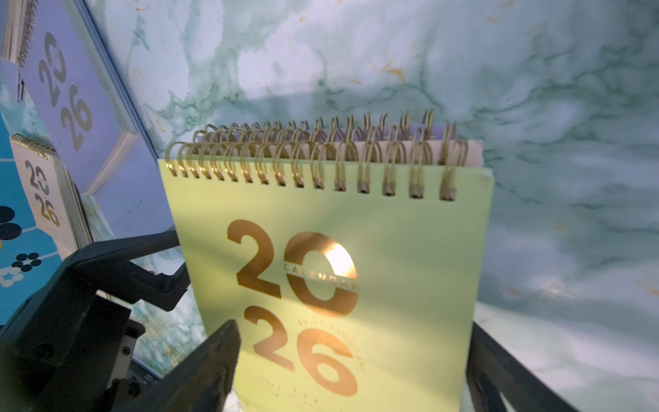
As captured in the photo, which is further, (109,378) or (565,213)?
(109,378)

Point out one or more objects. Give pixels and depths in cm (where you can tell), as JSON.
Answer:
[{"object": "gold spiral bindings", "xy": [313, 160], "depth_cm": 8.1}, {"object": "buried peach-pink calendar", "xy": [472, 151]}]

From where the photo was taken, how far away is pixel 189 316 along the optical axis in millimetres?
238

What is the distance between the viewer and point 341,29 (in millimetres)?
105

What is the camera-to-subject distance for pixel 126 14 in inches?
6.60

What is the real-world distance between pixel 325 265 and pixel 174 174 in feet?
0.290

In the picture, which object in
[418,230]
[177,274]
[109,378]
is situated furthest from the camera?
[177,274]

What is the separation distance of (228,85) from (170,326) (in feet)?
0.878

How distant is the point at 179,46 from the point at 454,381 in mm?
226

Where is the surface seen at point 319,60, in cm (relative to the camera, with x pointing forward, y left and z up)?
(11.3, 1.1, 6.5)

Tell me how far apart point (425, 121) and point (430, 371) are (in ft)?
0.299

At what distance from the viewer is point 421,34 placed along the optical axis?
3.64 inches

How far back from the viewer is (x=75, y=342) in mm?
134

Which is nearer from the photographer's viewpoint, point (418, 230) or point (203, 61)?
point (418, 230)

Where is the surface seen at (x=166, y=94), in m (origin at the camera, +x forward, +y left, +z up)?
(0.169, 0.130, 0.074)

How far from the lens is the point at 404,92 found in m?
0.100

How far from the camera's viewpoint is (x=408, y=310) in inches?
3.16

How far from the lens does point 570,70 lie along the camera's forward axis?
0.077 m
